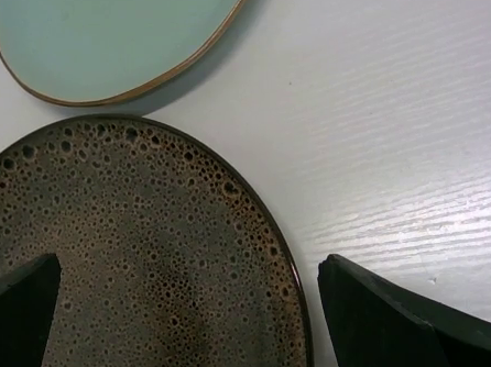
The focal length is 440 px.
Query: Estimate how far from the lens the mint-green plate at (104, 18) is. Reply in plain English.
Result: Estimated at 27.4 cm.
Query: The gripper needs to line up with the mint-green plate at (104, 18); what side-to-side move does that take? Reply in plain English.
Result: For the mint-green plate at (104, 18): 5.4 cm to the left.
